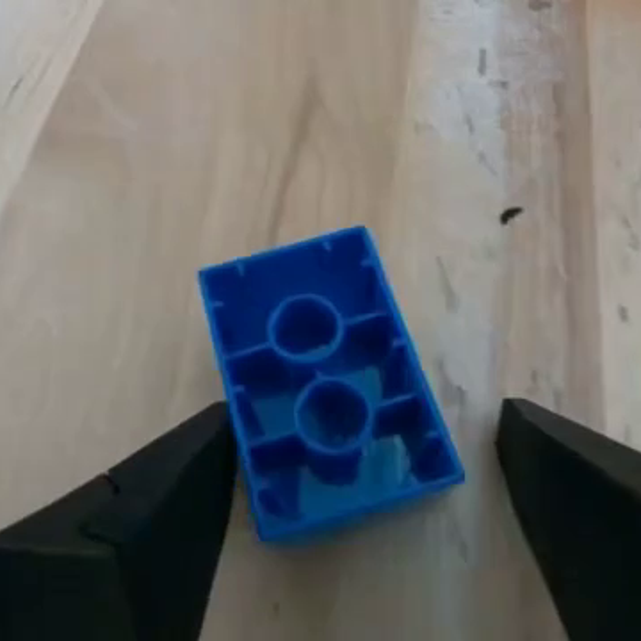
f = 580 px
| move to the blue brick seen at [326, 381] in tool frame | left: 8 millimetres / up: 15 millimetres / back: 13 millimetres |
